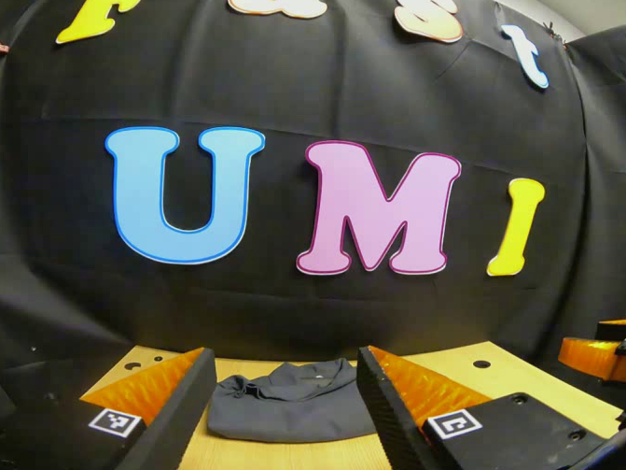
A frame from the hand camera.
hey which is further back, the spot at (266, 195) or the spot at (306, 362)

The spot at (306, 362) is more distant.

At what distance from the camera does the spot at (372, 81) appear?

The depth is 57.1 cm.

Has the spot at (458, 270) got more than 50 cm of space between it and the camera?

yes

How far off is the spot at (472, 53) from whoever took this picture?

57.5 cm from the camera.

